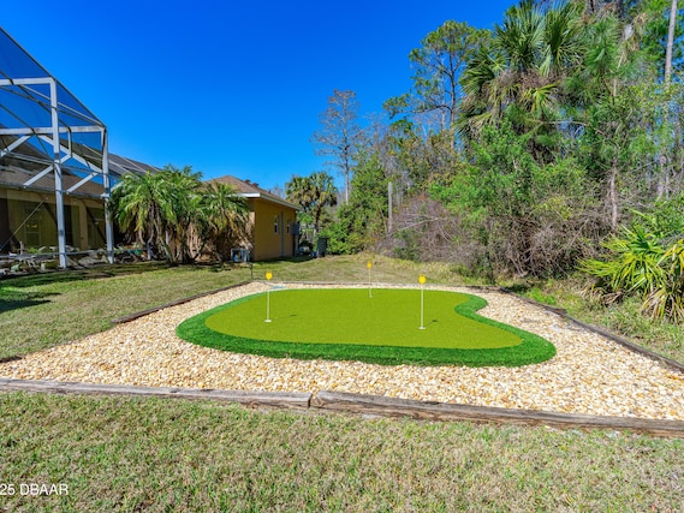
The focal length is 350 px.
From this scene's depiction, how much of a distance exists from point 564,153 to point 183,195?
1141 centimetres

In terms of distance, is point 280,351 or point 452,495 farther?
point 280,351

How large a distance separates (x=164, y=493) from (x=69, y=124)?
49.1 ft

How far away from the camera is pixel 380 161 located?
70.6ft

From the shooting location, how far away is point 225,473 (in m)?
2.09

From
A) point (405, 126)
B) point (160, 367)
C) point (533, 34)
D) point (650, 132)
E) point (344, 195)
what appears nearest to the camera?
point (160, 367)

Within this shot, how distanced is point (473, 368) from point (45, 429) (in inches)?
142

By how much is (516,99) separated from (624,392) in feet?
28.3

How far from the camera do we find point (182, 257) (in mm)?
13593

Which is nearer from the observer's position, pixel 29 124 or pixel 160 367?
pixel 160 367

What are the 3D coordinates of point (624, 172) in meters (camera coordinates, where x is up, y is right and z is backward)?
(1.69, 5.69, -6.77)

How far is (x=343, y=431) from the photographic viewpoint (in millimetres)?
2484

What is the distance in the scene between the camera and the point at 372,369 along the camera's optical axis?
11.9 ft

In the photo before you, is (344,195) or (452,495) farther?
(344,195)

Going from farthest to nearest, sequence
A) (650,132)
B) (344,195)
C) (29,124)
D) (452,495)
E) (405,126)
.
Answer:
(344,195) → (405,126) → (29,124) → (650,132) → (452,495)

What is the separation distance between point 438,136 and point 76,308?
14.7 metres

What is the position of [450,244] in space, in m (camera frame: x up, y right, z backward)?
(0.41, 3.66, -11.58)

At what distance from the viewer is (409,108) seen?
19.8m

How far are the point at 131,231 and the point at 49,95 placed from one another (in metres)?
4.90

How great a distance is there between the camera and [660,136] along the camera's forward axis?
6020 millimetres

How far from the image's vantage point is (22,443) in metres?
2.40

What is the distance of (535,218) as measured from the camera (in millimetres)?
7882

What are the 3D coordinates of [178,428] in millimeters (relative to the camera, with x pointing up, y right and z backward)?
(-1232, -1167, -2547)
